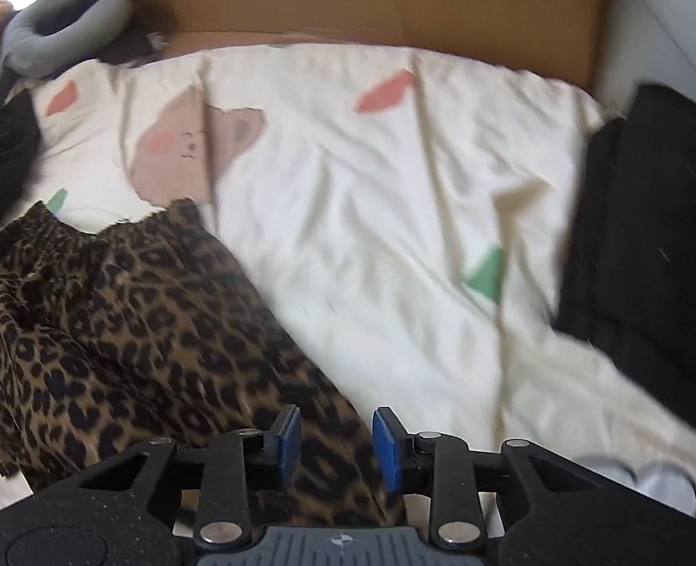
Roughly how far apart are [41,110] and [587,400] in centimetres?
84.0

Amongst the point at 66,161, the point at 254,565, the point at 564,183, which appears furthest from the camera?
the point at 66,161

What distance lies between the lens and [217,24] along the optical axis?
0.588m

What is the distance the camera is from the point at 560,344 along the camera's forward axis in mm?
237

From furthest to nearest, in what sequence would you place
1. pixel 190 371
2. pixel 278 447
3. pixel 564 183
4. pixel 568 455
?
1. pixel 564 183
2. pixel 190 371
3. pixel 568 455
4. pixel 278 447

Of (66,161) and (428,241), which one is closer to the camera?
(428,241)

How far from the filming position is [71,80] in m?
0.514

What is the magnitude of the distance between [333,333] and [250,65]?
0.398m

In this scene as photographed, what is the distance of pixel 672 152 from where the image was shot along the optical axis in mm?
252

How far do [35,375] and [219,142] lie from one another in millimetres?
292

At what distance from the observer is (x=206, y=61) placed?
499 mm

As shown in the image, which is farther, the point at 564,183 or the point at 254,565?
the point at 564,183

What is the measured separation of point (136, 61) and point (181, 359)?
63.5cm

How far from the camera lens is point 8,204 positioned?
0.449m

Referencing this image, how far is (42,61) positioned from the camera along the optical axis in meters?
0.498

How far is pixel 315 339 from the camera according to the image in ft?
0.898

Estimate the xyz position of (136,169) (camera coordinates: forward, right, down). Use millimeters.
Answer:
(412, -244, -136)

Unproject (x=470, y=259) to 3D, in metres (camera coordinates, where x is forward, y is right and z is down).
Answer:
(0.273, 0.085, -0.017)

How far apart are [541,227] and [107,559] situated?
0.306 metres

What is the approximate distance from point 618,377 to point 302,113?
1.221 feet

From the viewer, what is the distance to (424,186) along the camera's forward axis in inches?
12.32

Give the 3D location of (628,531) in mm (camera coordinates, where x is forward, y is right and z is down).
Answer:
(44, 46, 39)
